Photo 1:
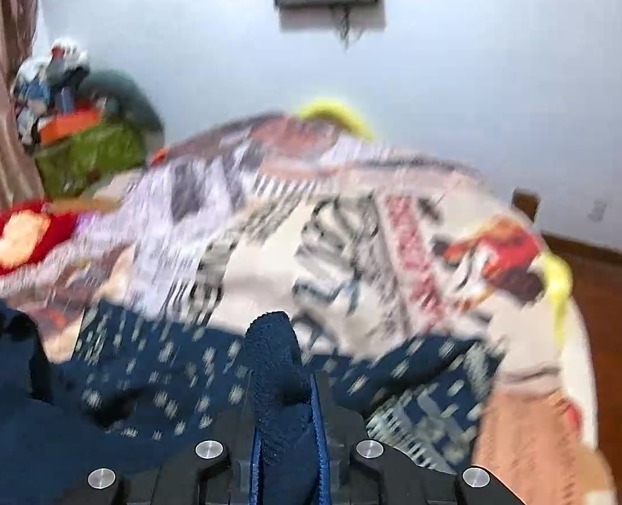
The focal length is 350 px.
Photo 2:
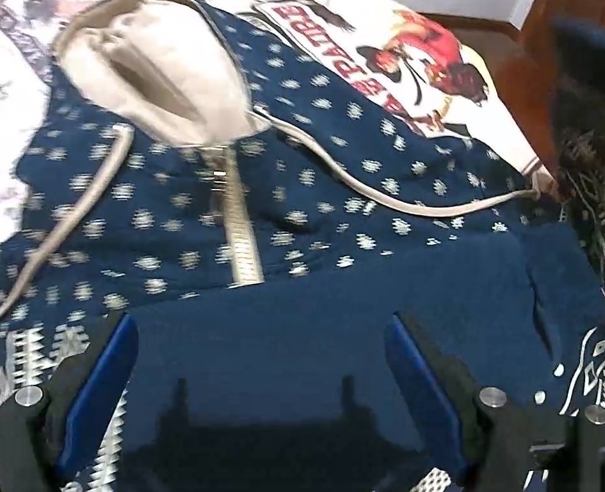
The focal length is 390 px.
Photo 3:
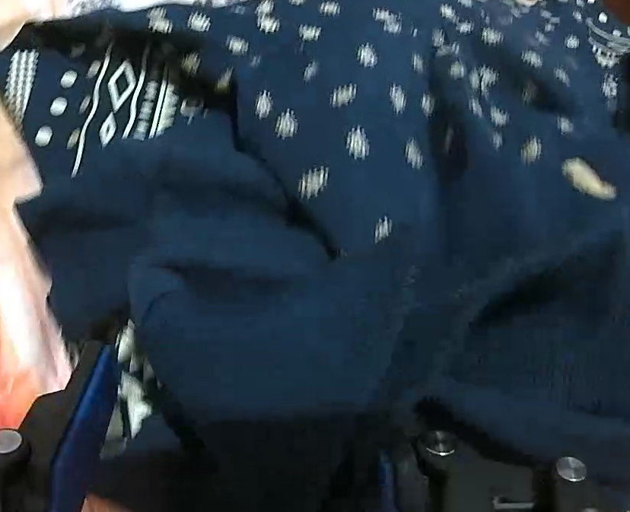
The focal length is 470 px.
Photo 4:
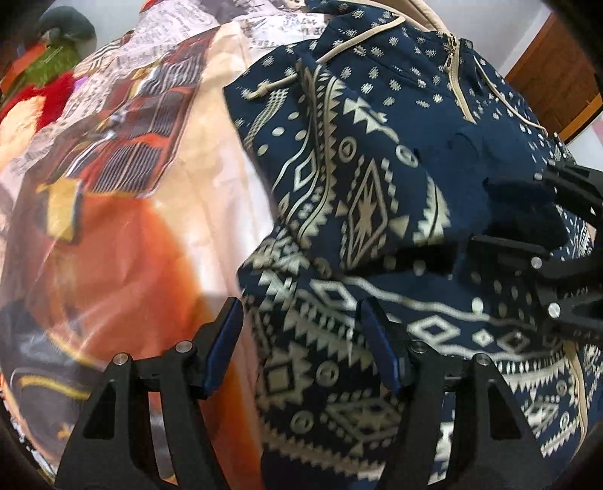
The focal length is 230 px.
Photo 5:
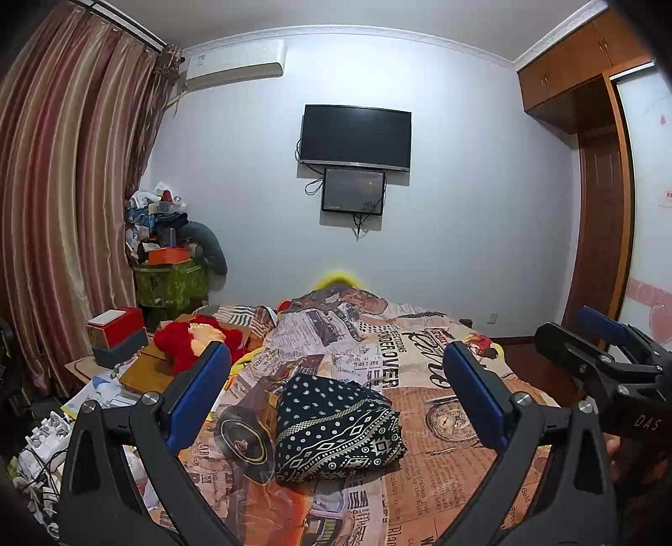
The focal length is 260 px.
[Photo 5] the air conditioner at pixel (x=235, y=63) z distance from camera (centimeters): 136.5
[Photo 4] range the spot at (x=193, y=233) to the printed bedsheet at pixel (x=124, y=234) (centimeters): 4.5
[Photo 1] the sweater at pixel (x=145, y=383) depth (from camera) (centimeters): 25.1
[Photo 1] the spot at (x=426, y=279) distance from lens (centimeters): 38.1
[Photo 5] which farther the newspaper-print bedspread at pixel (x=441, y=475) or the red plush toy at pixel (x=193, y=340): red plush toy
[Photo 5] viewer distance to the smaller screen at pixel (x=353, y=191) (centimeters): 161.1
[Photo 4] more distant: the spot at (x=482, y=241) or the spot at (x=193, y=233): spot at (x=193, y=233)
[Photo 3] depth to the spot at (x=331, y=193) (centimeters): 17.3
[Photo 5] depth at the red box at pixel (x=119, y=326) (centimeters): 78.1
